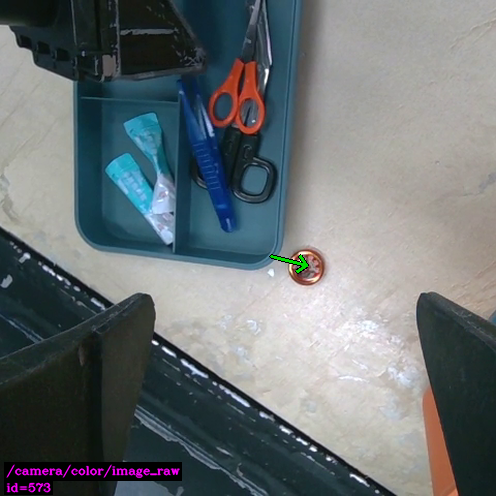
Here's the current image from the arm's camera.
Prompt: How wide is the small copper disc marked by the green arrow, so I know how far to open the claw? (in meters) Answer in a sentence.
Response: A gripper closing on the small copper disc marked by the green arrow needs an opening of about 0.03 meters.

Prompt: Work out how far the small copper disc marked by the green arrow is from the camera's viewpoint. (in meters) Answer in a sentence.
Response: The photo places the small copper disc marked by the green arrow at a depth of 0.32 meters.

